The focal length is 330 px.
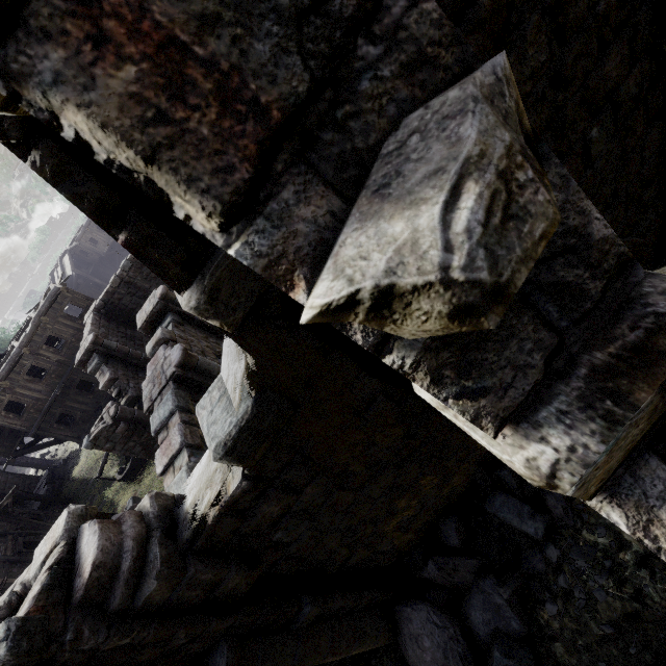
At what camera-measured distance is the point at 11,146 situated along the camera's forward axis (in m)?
1.56

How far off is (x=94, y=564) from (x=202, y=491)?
989 millimetres

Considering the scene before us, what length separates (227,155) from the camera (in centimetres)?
71

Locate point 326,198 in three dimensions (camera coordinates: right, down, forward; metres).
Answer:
(-0.02, -0.32, 0.79)

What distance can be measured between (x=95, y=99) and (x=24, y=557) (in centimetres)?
2560

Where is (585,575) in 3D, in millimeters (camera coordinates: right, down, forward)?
(3780, 3640, 4988)

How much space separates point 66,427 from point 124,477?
6.96m

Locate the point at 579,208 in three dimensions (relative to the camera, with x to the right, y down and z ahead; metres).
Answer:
(0.72, -0.36, 0.97)

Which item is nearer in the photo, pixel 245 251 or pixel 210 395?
pixel 245 251

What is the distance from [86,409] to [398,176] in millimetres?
28935

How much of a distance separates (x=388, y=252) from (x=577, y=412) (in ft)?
2.78

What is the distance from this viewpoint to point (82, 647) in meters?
2.71

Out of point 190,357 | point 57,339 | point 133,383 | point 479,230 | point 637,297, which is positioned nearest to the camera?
point 479,230

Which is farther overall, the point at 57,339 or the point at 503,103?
the point at 57,339

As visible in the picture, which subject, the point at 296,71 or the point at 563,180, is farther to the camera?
the point at 563,180

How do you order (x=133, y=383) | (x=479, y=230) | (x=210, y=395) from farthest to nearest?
(x=133, y=383) > (x=210, y=395) > (x=479, y=230)

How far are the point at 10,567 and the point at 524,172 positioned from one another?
25507 millimetres

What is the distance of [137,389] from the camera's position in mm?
15539

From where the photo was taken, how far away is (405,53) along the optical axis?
76 cm

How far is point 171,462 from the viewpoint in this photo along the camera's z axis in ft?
19.8

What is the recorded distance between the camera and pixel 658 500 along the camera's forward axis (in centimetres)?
127

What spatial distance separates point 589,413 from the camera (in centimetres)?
101

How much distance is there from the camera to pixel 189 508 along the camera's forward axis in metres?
3.47
